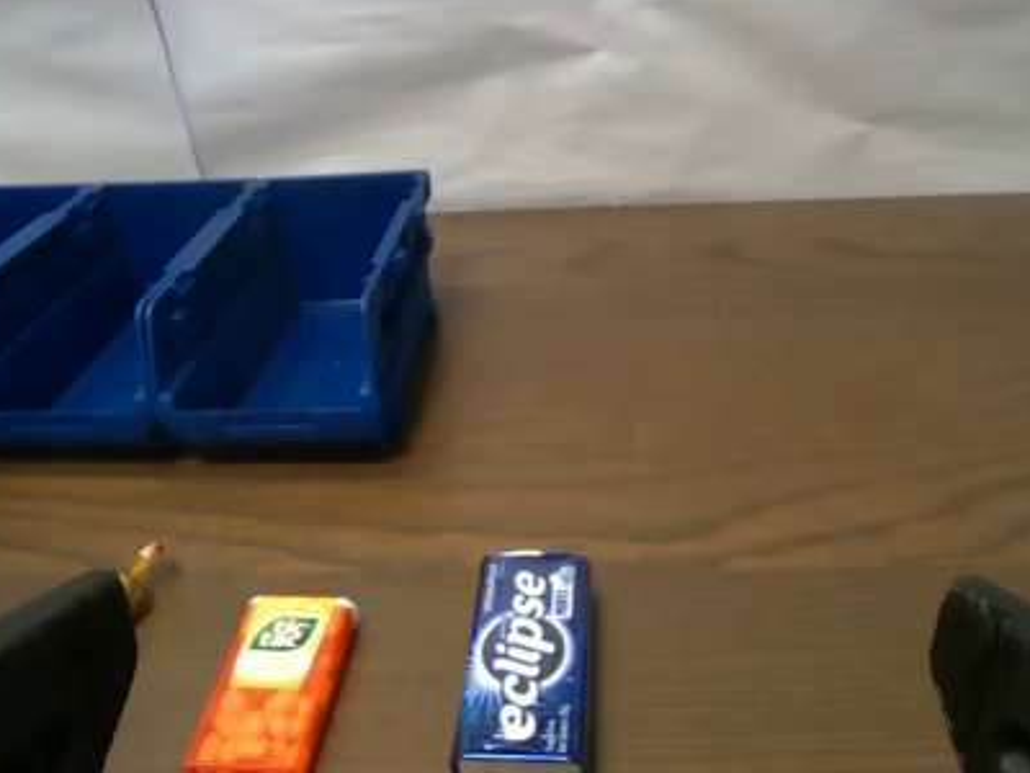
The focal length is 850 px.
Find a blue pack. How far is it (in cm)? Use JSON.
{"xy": [526, 704], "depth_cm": 24.6}
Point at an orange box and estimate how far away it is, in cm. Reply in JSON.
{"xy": [269, 707], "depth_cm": 26.0}
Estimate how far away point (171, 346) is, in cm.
36.7
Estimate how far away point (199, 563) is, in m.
0.336
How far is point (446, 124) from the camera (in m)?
0.582
